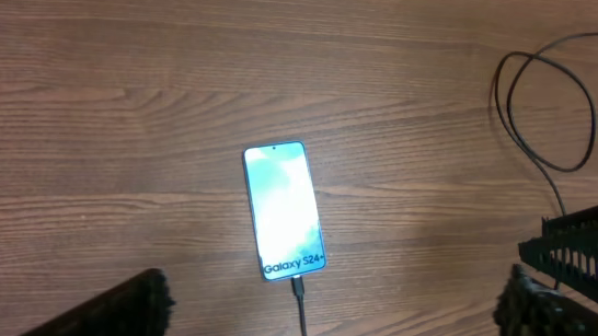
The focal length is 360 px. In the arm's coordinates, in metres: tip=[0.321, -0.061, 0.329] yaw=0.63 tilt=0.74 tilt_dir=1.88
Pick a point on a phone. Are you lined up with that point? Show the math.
Phone: at (277, 168)
Where the gripper would land if lowered straight down: (256, 256)
Error right in the picture ≈ 0.018 m
Error up in the picture ≈ 0.104 m
Picture right, in the arm's axes = (cos(yaw), sin(yaw)) = (cos(0.63), sin(0.63)) = (0.808, 0.589)
Picture up, in the arm's axes = (-sin(yaw), cos(yaw)) = (-0.589, 0.808)
Move = error right × picture right + error up × picture up = 0.018 × (0.808, 0.589) + 0.104 × (-0.589, 0.808) = (-0.047, 0.095) m
New position = tip + move = (0.321, -0.061) + (-0.047, 0.095) = (0.274, 0.034) m
Length of the move = √((-0.047)² + 0.095²) = 0.106 m
Lined up (within 0.02 m)? 0.106 ≥ 0.02, so no
